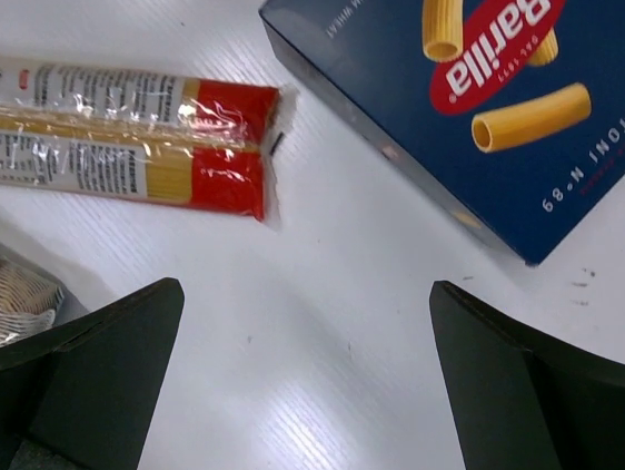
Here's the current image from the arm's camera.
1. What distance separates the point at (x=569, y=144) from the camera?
It's roughly 0.216 m from the lens.
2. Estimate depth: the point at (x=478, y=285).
Around 0.305 m.
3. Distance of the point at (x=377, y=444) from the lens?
Somewhere near 0.322 m.
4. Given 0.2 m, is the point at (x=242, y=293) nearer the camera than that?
No.
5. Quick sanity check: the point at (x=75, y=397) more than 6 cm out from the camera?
Yes.
